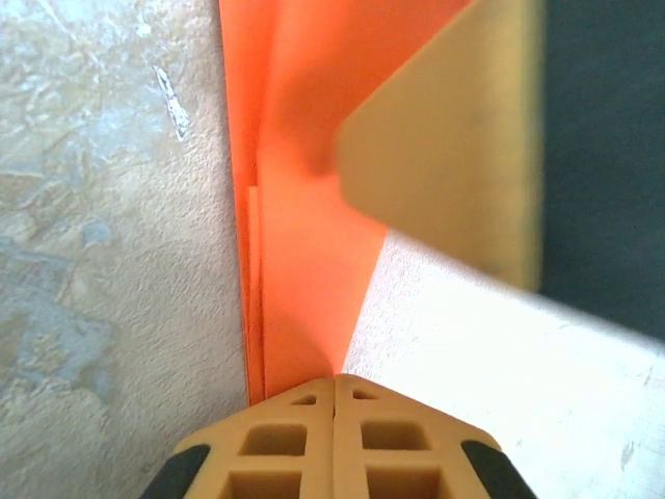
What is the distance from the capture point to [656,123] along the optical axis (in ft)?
0.132

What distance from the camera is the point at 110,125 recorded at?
6.5 centimetres

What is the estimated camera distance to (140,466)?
2.82 inches

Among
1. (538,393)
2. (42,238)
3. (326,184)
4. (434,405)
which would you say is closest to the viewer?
(42,238)

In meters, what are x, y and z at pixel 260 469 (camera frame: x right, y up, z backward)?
(-0.010, -0.032, -0.059)

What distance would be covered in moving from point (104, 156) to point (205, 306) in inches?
1.23

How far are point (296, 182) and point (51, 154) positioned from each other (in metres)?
0.041

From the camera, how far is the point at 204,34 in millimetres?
73

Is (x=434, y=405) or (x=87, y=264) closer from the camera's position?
(x=87, y=264)

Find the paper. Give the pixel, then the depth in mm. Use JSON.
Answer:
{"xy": [301, 239], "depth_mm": 84}

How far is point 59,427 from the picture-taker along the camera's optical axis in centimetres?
6.4

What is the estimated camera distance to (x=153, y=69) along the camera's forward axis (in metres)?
0.069

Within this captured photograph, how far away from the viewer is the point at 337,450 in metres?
0.061

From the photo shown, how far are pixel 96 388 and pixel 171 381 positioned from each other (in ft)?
0.041

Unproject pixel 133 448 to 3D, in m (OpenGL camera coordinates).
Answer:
(-0.034, -0.035, -0.071)

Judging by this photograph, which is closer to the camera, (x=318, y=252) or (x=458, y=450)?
(x=458, y=450)

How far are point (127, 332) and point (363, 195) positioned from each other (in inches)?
1.82

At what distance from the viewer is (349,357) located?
0.101m
